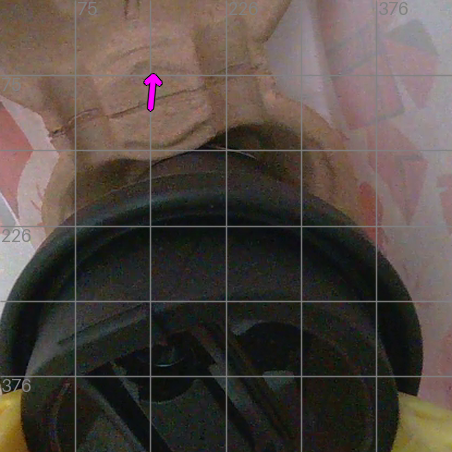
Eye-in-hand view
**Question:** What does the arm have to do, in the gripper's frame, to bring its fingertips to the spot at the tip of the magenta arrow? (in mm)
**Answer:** left 17 millimeters, up 65 millimeters and forward 65 millimeters

